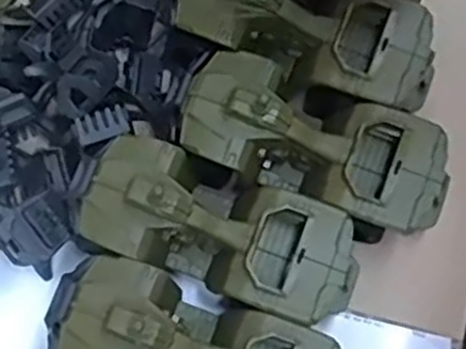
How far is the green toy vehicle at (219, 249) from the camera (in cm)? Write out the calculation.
Endpoints: (89, 178), (354, 283)
Actual size ≈ 19.2 cm
Size in pixels = √((354 - 89)² + (283 - 178)²) = 285 px
Focal length ≈ 750 px
Distance = focal length · actual size / size in pixels = 750 · 19.2 / 285 = 50.5 cm
